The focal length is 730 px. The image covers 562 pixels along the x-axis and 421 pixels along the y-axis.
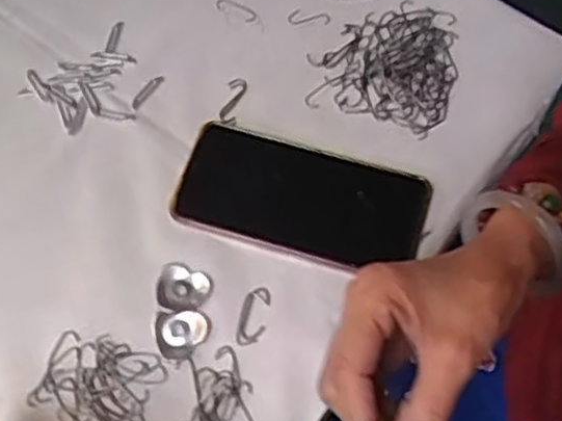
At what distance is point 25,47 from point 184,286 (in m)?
0.227

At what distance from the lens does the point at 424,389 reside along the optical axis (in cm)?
31.6

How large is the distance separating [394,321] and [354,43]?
28.3cm

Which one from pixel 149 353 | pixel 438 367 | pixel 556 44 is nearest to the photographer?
pixel 438 367

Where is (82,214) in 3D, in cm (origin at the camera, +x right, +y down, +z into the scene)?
(-13.8, 0.3, 51.5)

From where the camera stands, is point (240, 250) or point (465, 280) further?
point (240, 250)

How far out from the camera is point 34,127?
0.537 meters

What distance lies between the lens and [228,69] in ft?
1.786

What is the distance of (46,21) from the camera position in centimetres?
56.4

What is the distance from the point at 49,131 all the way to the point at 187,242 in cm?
13.6

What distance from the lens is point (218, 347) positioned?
1.555 feet

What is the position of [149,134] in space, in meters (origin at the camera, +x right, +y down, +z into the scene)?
(-0.095, -0.054, 0.528)

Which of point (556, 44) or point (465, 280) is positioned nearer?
point (465, 280)

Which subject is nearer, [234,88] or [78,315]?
[78,315]

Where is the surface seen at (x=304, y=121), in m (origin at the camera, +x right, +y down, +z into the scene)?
(0.017, -0.065, 0.530)

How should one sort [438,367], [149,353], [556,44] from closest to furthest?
[438,367] → [149,353] → [556,44]

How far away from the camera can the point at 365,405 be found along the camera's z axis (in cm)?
31.0

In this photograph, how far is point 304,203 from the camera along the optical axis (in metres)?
0.502

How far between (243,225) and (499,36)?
0.784 feet

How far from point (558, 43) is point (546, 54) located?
13 mm

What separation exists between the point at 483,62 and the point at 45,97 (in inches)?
12.77

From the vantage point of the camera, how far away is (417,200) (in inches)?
19.49

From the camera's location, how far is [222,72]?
0.543 m
